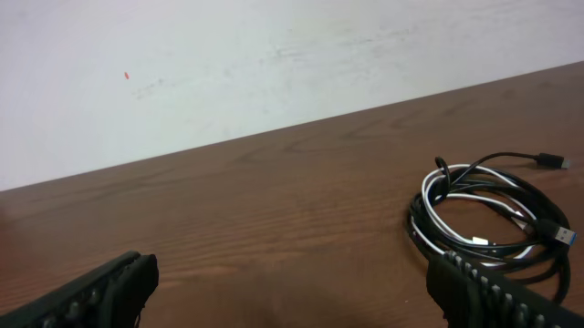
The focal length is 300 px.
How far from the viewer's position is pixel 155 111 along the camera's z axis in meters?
0.563

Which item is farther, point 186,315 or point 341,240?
point 341,240

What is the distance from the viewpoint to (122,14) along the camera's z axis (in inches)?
19.16

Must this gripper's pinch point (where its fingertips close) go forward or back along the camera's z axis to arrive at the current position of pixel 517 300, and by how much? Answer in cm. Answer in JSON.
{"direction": "back", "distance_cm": 2.9}

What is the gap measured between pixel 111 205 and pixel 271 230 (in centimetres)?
28.6

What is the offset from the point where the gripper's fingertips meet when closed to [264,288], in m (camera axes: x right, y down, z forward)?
(-0.029, 0.089, 0.197)

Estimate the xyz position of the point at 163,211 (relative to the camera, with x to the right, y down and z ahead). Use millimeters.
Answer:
(-191, 69, 432)

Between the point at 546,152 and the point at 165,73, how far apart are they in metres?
0.614

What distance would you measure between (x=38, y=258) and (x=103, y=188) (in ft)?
0.524

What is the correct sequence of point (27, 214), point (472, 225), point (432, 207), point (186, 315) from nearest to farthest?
point (186, 315), point (472, 225), point (432, 207), point (27, 214)

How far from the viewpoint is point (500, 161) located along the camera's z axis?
0.403 m

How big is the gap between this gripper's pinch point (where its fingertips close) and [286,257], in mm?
237

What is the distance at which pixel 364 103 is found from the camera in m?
0.627

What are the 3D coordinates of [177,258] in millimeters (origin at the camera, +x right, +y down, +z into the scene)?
(-137, 110, 347)

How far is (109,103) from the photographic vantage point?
21.38 inches

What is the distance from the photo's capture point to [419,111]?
1.918 ft

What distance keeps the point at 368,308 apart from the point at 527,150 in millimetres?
341

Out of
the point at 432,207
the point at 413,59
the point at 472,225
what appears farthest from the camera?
the point at 413,59

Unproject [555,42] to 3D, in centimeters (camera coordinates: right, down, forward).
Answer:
(56.6, -26.5, 63.7)

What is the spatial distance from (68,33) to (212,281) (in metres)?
0.479

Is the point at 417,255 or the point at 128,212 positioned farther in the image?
the point at 128,212

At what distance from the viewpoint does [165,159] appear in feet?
1.916

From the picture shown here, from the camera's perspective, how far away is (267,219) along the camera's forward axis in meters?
0.382

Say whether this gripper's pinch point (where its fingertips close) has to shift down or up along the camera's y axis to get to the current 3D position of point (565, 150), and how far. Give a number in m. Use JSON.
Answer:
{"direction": "up", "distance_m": 0.052}

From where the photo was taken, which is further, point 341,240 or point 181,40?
point 181,40

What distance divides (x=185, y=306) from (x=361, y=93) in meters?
0.500

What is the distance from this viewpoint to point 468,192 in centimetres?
35.5
